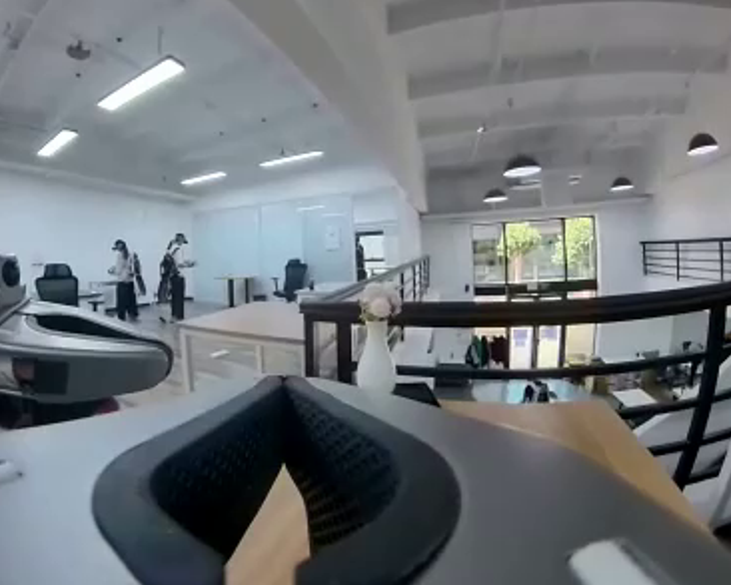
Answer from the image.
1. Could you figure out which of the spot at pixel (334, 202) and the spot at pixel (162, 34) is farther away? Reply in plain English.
When the spot at pixel (334, 202) and the spot at pixel (162, 34) are compared by camera distance, the farther is the spot at pixel (334, 202).
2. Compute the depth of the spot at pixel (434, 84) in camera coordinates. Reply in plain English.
The distance between the lens and the spot at pixel (434, 84) is 4.04 m.
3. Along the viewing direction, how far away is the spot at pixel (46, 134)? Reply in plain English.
The distance between the lens and the spot at pixel (46, 134) is 2.75 m.
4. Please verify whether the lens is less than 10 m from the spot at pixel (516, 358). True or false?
true
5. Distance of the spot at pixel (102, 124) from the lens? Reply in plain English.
The spot at pixel (102, 124) sits 3.33 m from the camera.
